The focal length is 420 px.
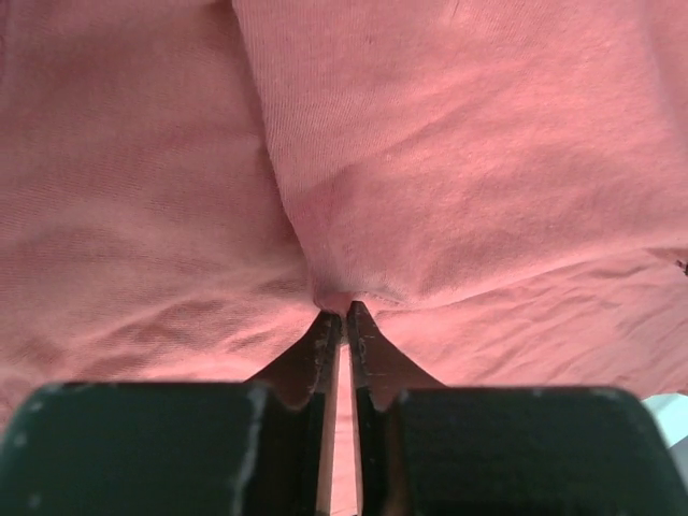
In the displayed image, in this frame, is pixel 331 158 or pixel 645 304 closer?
pixel 331 158

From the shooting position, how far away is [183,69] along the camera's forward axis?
0.09 meters

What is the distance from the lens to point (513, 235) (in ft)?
0.47

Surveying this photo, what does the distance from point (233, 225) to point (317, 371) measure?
5.2 cm

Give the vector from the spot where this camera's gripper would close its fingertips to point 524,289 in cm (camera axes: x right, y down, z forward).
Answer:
(8.7, -0.3, 5.0)

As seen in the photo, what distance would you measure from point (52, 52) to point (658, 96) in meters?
0.16

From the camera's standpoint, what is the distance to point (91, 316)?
11.6cm

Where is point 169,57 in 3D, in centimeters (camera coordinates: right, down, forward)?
(-3.7, -4.2, 8.7)

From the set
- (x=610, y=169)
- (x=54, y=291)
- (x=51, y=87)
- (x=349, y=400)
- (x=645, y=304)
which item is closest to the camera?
(x=51, y=87)

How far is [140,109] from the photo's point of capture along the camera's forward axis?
92mm

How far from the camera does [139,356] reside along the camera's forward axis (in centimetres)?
13.1

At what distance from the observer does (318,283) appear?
0.14 metres

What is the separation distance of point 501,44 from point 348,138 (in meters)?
0.05

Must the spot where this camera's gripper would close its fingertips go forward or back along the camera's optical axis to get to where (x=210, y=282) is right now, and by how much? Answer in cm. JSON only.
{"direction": "back", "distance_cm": 2.3}

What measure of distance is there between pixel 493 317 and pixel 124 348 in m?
0.16

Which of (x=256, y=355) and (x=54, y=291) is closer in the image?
(x=54, y=291)

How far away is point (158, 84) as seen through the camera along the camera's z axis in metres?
0.09

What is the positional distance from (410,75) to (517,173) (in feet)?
0.17

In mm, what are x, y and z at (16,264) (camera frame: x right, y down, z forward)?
(-80, 2, 100)

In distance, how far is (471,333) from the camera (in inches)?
8.18

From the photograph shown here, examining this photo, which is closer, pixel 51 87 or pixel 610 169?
pixel 51 87

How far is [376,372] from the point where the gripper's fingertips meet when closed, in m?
0.07

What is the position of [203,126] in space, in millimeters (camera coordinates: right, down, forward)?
(-34, -31, 99)

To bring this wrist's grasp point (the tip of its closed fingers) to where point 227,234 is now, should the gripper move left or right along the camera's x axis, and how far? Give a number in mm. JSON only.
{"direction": "left", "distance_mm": 32}

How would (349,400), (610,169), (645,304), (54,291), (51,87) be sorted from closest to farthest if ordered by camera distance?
(51,87), (54,291), (610,169), (349,400), (645,304)

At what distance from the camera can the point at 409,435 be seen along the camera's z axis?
32 mm

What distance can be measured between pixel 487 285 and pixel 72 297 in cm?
13.0
